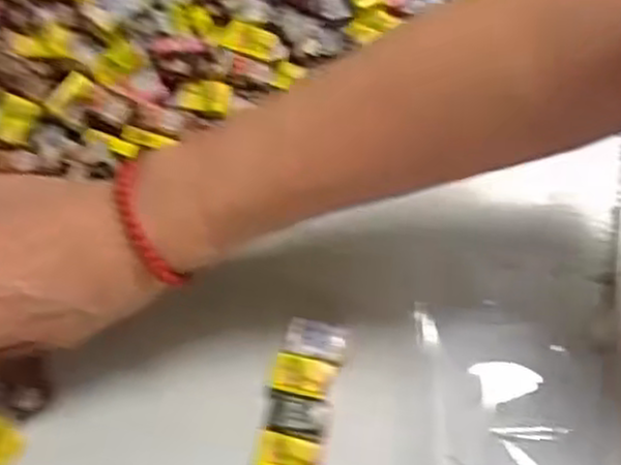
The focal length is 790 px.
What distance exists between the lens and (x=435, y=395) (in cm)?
35.6

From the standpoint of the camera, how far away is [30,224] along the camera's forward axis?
12.56 inches

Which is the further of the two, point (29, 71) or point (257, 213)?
point (29, 71)

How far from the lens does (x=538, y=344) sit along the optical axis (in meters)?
0.360

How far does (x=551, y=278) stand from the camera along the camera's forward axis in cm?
37.6

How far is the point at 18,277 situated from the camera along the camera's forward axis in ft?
1.015

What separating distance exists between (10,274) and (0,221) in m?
0.025

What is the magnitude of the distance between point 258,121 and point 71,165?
5.56 inches

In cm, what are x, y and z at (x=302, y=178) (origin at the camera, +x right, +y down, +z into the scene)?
(-0.3, -2.0, 29.2)

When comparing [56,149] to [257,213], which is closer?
[257,213]

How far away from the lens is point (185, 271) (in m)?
0.318

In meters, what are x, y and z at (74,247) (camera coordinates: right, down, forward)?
(-0.092, 0.006, 0.313)

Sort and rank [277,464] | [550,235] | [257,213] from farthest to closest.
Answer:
[550,235] → [277,464] → [257,213]

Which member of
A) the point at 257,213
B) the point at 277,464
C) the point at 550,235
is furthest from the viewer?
the point at 550,235

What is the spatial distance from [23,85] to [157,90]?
6.6cm

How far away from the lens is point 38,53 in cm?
40.0

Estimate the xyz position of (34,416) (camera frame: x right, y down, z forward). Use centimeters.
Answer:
(-12.2, 8.2, 36.0)

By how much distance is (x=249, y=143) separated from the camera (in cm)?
29.3

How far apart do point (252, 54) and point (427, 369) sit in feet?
0.604

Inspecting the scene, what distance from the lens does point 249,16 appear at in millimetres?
418

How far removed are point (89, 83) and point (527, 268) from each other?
0.774ft

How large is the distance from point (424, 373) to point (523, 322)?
0.051m

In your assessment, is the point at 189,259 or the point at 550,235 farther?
the point at 550,235
